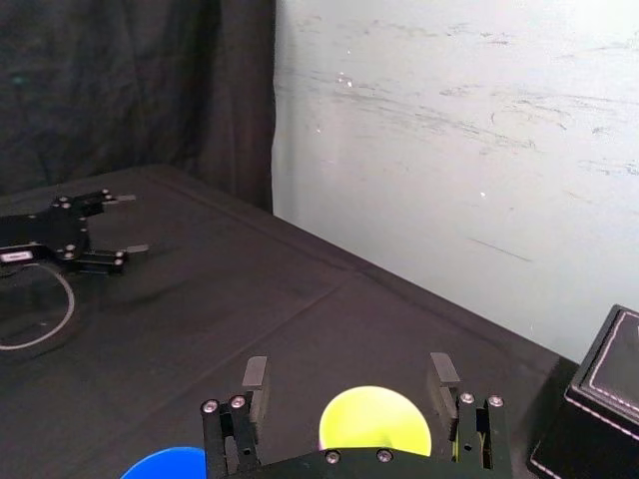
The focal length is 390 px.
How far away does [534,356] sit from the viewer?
406 mm

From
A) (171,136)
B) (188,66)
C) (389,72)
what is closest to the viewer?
(389,72)

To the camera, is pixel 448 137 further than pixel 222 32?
No

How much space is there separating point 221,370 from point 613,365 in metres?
0.32

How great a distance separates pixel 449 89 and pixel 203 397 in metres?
0.59

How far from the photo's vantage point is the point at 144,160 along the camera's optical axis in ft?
2.77

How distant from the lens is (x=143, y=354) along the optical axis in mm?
391

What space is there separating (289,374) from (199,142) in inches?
27.03

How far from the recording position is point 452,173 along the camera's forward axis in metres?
0.70

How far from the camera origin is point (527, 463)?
303 millimetres

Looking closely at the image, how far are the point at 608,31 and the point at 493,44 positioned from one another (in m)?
0.14

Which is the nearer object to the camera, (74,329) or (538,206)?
(74,329)

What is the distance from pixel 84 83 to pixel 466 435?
820mm

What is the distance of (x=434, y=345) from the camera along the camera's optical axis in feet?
1.36

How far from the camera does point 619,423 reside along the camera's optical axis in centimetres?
24.1

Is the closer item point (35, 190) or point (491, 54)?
point (491, 54)

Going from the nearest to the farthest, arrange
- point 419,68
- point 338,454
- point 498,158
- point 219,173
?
point 338,454
point 498,158
point 419,68
point 219,173

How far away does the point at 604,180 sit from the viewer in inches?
21.38

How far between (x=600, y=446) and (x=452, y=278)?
53.1 centimetres

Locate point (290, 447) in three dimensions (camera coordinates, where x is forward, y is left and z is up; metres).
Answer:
(0.313, 0.027, -0.162)

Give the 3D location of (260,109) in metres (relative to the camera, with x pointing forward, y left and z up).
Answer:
(0.852, 0.138, 0.297)

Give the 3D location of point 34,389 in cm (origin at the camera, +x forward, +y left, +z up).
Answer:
(35.0, 26.0, -13.0)

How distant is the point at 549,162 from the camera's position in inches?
23.03
